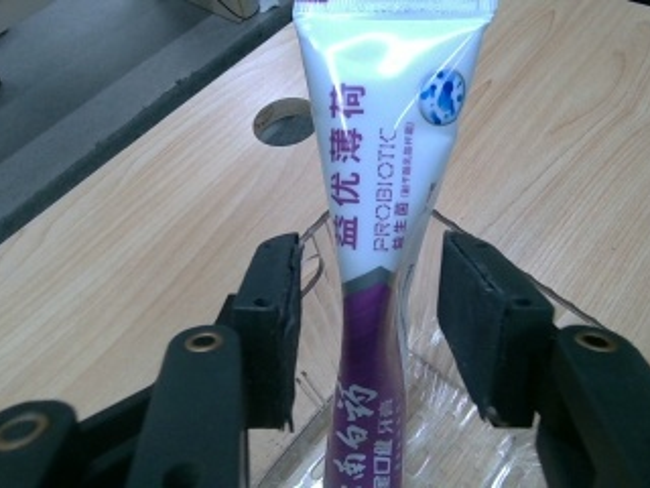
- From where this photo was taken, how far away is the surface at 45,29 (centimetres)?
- I'd estimate 163.7 cm.
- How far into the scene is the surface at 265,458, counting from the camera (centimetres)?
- Approximately 20.0 cm.
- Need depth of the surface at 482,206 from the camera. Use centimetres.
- Estimated at 25.9 cm.
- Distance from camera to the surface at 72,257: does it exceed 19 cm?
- yes
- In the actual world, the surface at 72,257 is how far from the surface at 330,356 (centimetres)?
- About 17.9 cm.
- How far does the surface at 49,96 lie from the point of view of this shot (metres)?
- 1.409 m, roughly.
